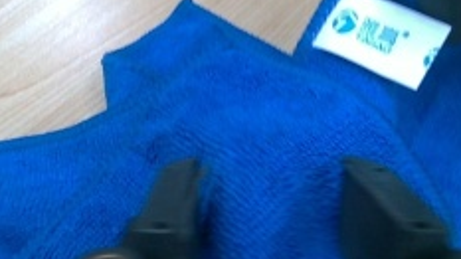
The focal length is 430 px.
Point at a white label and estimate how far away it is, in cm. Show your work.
Pixel: (382, 48)
Edges: (367, 68), (394, 4)
Span in pixels = sqrt((394 - 367)^2 + (68 - 4)^2) = 69 px
Actual span ≈ 2.2 cm
Distance from the camera = focal length * actual span / span in pixels = 430 * 2.2 / 69 = 13.7 cm
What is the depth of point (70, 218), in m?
0.12
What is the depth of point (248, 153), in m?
0.10
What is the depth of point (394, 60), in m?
0.14
